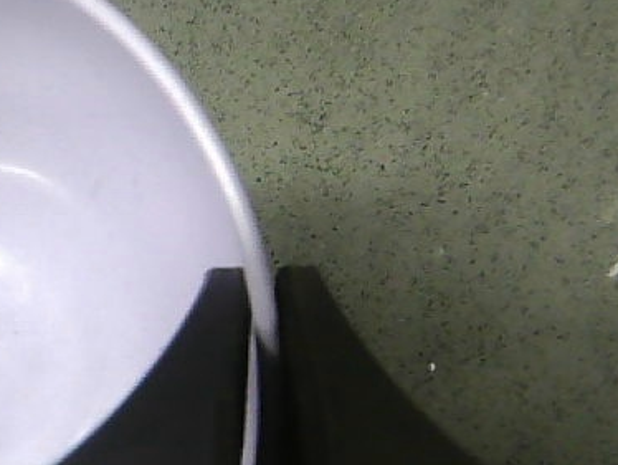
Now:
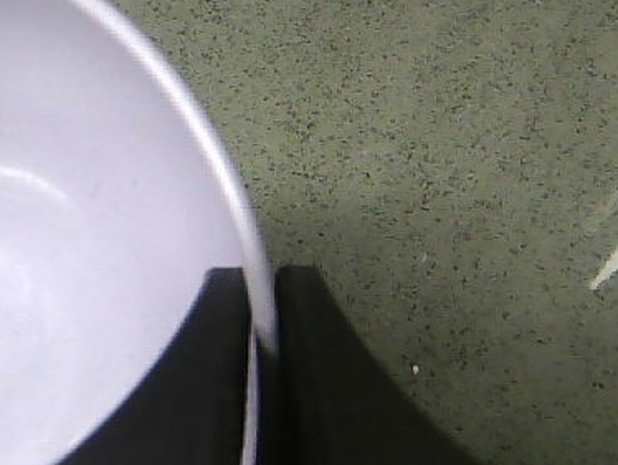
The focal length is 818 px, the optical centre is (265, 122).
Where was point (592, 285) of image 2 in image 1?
[613, 278]
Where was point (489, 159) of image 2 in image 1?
[507, 149]
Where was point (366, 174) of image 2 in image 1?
[380, 166]
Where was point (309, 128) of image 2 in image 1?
[322, 119]
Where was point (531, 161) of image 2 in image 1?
[550, 150]
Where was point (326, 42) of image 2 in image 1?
[338, 29]
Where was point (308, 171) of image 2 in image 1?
[321, 163]
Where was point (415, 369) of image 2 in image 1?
[432, 367]
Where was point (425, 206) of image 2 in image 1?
[441, 198]
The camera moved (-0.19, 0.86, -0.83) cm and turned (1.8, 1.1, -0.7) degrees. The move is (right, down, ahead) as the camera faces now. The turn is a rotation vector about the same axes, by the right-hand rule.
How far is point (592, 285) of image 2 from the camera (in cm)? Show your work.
Same point in image 1: (613, 278)
Lens distortion: small
Corrected for the turn = (613, 278) rotated by (-1.8, -1.1, 0.7) degrees = (595, 308)
Disparity in y = 308 - 285 = 23 px
Pixels from centre = 308 - 122 = 186 px
Depth = (focal length * move down - pixels from centre * move ahead) / disparity = (818 * 0.86 - 186 * (-0.83)) / 23 = (703.48 - (-154.38)) / 23 = 857.86 / 23 = 37.3 cm
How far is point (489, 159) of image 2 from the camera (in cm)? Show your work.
Same point in image 1: (507, 149)
Lens distortion: small
Corrected for the turn = (507, 149) rotated by (-1.8, -1.1, 0.7) degrees = (490, 177)
Disparity in y = 177 - 159 = 18 px
Pixels from centre = 177 - 122 = 55 px
Depth = (focal length * move down - pixels from centre * move ahead) / disparity = (818 * 0.86 - 55 * (-0.83)) / 18 = (703.48 - (-45.65)) / 18 = 749.13 / 18 = 41.6 cm
